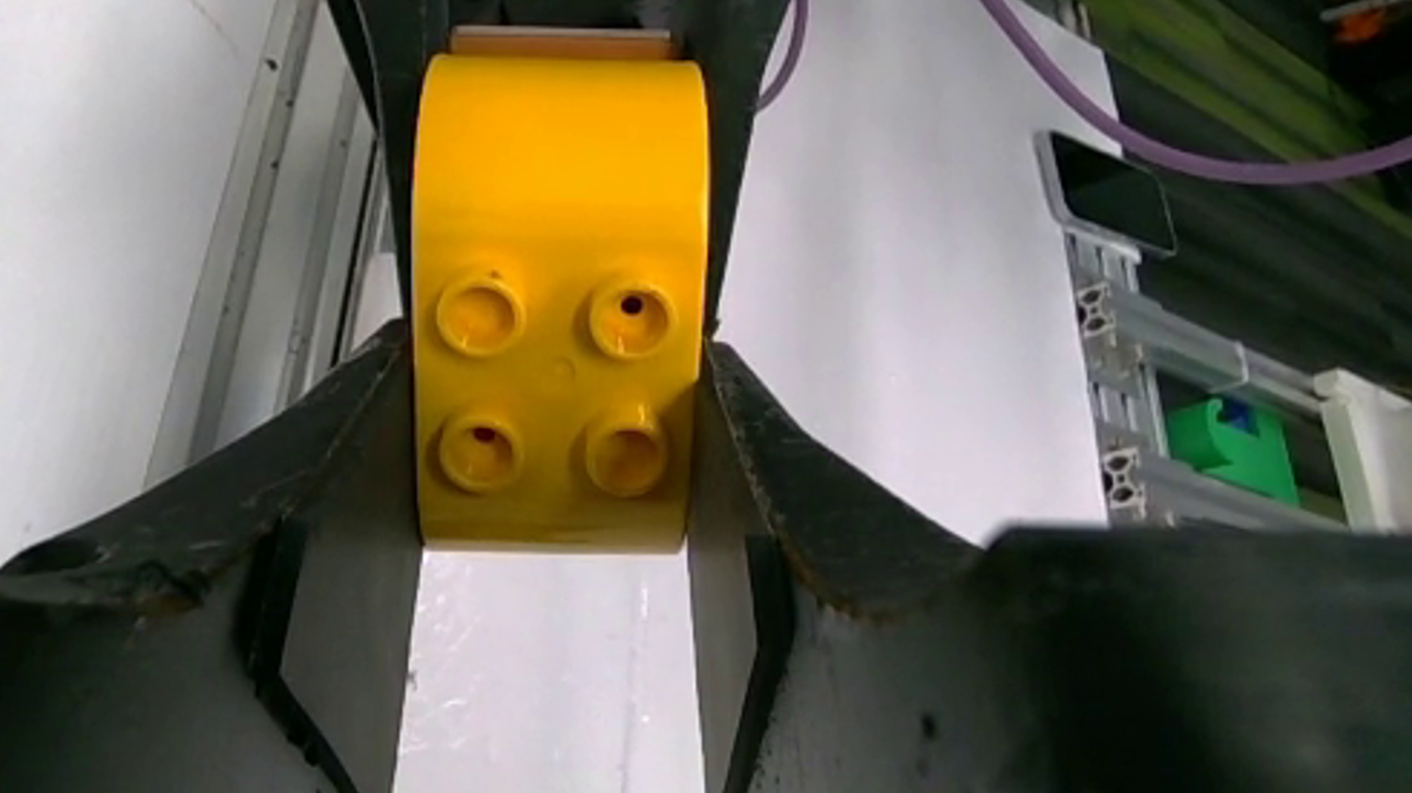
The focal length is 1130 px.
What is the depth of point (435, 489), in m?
0.09
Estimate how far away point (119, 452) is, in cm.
40.3
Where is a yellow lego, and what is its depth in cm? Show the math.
Location: (562, 165)
Edges: (414, 299), (702, 307)
Span in the image = sqrt((702 - 414)^2 + (307 - 299)^2) = 288 px
Actual span ≈ 3.2 cm
Distance = focal length * actual span / span in the image = 1130 * 3.2 / 288 = 12.6 cm
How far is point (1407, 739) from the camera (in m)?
0.04
